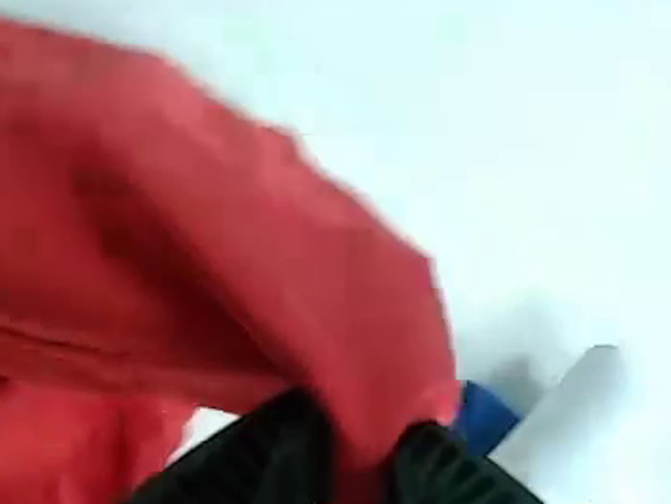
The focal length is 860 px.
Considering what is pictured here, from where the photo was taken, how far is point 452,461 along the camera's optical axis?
0.383 feet

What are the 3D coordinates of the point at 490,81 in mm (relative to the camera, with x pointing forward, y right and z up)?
(310, 56, 62)

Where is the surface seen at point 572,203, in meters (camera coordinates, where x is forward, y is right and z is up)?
(0.308, 0.086, 0.018)

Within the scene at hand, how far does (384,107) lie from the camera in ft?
0.967

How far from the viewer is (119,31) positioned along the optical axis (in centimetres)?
27.4

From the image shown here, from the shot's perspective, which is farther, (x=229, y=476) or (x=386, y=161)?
(x=386, y=161)

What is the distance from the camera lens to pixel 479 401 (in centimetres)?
26.1

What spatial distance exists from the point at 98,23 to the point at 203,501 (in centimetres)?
20.2

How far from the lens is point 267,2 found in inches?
11.46

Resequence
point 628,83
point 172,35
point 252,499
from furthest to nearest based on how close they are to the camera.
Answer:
1. point 628,83
2. point 172,35
3. point 252,499

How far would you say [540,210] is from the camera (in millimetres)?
304

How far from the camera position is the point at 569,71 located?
1.052 feet

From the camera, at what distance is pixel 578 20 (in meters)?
0.328

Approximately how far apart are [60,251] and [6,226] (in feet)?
0.035

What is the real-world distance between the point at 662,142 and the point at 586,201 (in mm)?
45

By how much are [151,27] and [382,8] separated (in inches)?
3.13

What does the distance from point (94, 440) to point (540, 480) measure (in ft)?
0.378

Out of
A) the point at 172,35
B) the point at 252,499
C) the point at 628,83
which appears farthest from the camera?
the point at 628,83

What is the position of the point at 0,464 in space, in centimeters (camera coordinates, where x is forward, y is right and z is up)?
(20.4, -7.8, -5.0)

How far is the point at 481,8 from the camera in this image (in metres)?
0.316

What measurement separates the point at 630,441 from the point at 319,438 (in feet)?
0.462

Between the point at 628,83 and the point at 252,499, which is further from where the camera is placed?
the point at 628,83

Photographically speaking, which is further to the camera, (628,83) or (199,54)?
(628,83)
